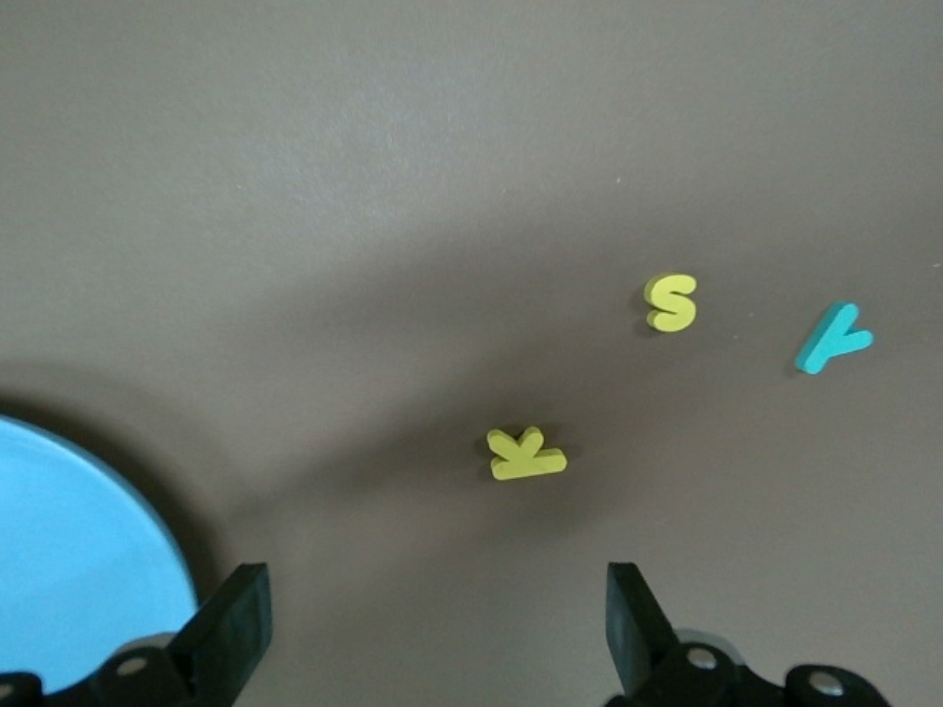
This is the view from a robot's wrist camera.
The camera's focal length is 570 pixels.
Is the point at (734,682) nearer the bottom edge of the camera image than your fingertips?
Yes.

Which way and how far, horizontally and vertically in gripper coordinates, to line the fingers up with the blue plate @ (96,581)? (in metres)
To center the blue plate @ (96,581) on the tool axis, the gripper moves 0.155 m to the left and 0.041 m down.

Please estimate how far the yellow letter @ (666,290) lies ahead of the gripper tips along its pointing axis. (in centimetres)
Something like 8.7 cm.

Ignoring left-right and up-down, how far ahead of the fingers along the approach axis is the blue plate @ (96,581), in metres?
Something like 0.079 m.

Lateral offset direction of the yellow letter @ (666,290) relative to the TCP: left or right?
From what I can see, right.

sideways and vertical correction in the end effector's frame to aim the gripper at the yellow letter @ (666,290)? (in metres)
The gripper should go 0.091 m to the right and 0.084 m up.

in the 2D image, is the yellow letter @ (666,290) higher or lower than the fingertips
In the 2D image, the yellow letter @ (666,290) appears higher than the fingertips.

